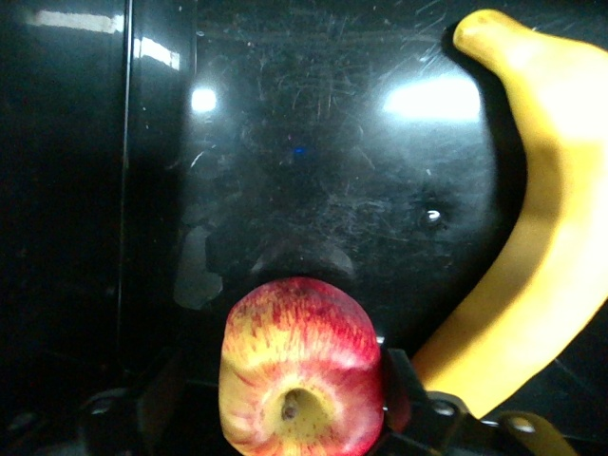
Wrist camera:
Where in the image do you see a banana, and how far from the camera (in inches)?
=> (x=532, y=266), 6 inches
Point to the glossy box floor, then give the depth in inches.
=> (x=313, y=143), 7 inches
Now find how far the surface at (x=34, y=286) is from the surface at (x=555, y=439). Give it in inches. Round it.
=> 9 inches
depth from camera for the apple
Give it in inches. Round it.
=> 5 inches
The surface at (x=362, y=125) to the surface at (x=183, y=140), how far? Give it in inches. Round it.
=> 3 inches
